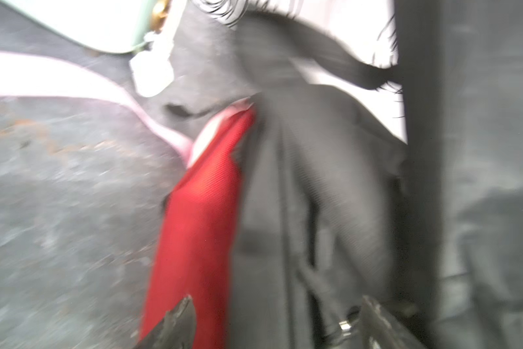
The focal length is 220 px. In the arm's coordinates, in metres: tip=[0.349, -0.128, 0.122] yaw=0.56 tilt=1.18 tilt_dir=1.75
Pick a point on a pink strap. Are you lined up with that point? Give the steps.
Pink strap: at (71, 83)
Where the gripper would land if lowered vertically: (175, 316)
Gap right in the image: about -0.123 m
Gap up in the image: about 0.154 m
Image right, in the arm's axes = (cos(yaw), sin(yaw)) = (cos(0.56), sin(0.56)) = (0.847, 0.531)
Image up, in the arm's axes = (-sin(yaw), cos(yaw)) = (-0.531, 0.847)
Move = gap right * image right + gap up * image up = -0.123 * (0.847, 0.531) + 0.154 * (-0.531, 0.847) = (-0.186, 0.065) m
Target = tip + move = (0.349, -0.128) + (-0.186, 0.065) = (0.163, -0.063) m
Distance to move = sqrt((-0.186)^2 + 0.065^2) = 0.197 m
Lined up (within 0.02 m)? 0.197 >= 0.02, so no
